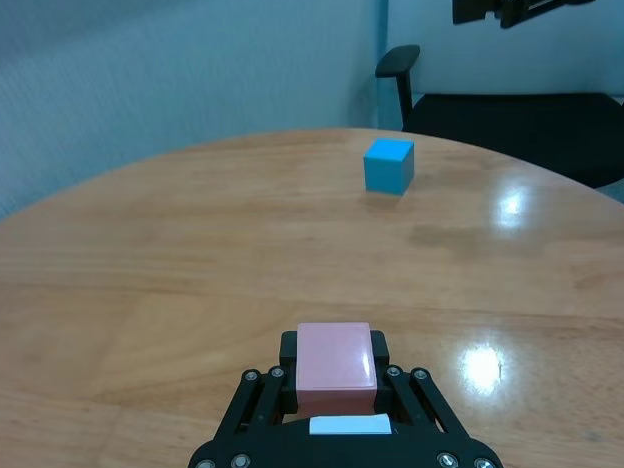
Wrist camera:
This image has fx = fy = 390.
In this image, is the spot at pixel <528, 95> over 3 m away from the camera?
a. No
b. Yes
Answer: a.
In this image, is the spot at pixel <179, 447> over 0.1 m away from the camera?
a. Yes
b. No
Answer: a.
In this image, is the spot at pixel <535, 444> over 0.3 m away from the camera?
a. No
b. Yes
Answer: a.
In this image, is the spot at pixel <403, 231> over 0.4 m away from the camera?
a. No
b. Yes
Answer: a.
In this image, is the spot at pixel <340, 412> over 0.2 m away from the camera?
a. No
b. Yes
Answer: a.
In this image, is the spot at pixel <236, 277> over 0.1 m away from the camera?
a. Yes
b. No
Answer: a.
What's the range from the camera to the spot at pixel <596, 458>?
a. 0.543 m
b. 0.284 m
c. 0.148 m
d. 0.078 m
Answer: c.
For the log: distance between the spot at pixel <596, 458> and the spot at pixel <340, 412>?
a. 0.061 m
b. 0.100 m
c. 0.038 m
Answer: b.
